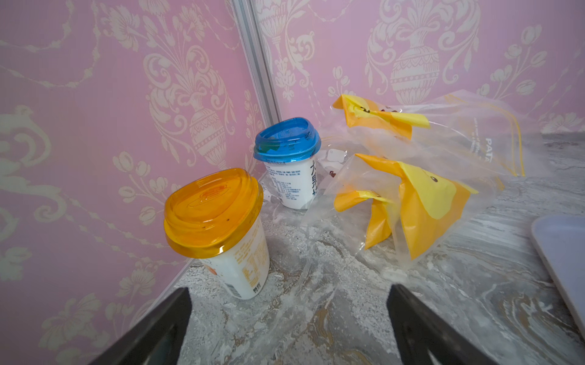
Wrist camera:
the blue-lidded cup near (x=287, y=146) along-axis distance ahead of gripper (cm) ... 19
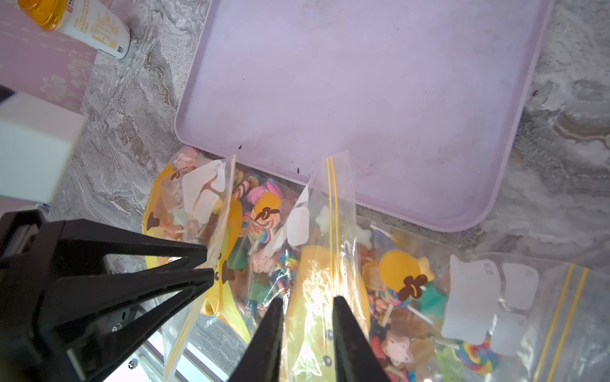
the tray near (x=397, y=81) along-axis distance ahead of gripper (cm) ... 17
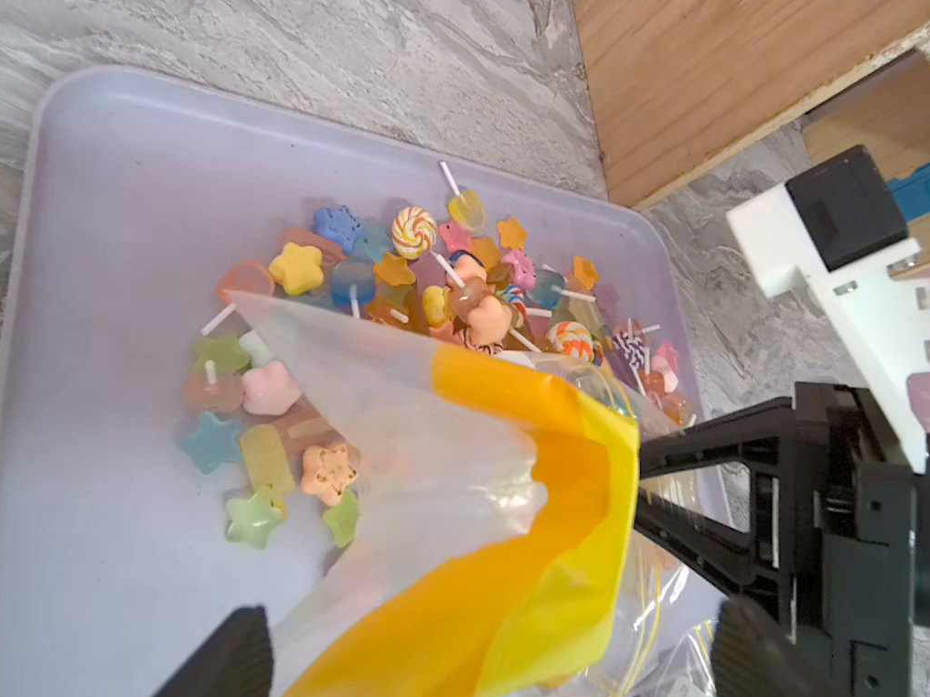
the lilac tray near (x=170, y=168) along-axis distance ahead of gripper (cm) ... 19
